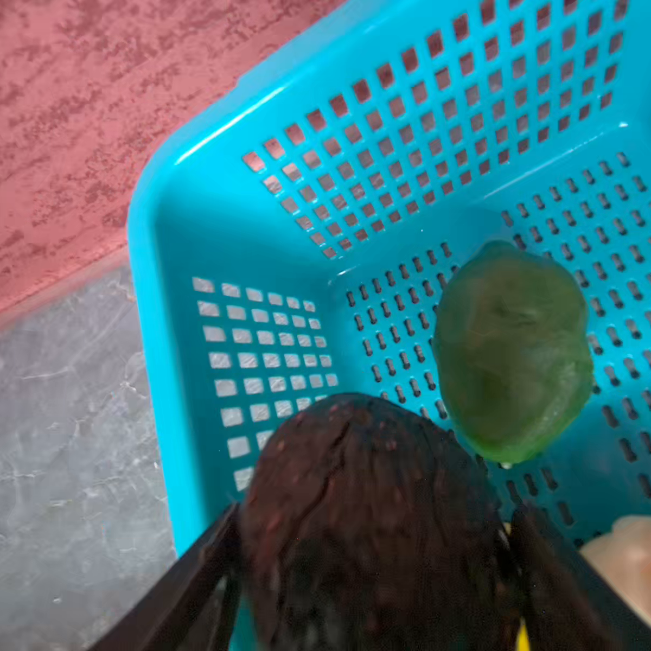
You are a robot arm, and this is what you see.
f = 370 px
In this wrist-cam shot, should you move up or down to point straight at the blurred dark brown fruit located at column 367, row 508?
Up.
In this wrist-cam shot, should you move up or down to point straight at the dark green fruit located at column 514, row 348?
Up.
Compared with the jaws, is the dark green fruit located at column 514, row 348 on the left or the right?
Right.
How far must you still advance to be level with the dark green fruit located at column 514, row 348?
Approx. 0.053 m.
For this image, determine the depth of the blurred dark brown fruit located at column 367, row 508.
Approx. 0.070 m.
